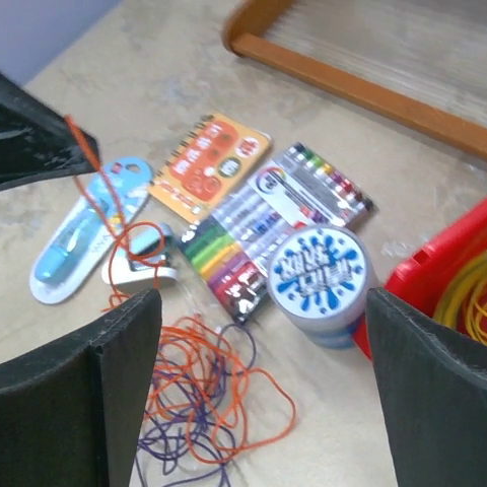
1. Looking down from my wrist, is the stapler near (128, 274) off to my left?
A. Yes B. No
A
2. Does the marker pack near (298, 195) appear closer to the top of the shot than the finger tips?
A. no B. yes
B
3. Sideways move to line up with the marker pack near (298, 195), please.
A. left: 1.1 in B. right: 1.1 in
B
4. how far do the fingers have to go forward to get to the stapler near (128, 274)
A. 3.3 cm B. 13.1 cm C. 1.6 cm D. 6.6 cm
B
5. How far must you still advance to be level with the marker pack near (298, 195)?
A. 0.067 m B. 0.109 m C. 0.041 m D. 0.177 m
D
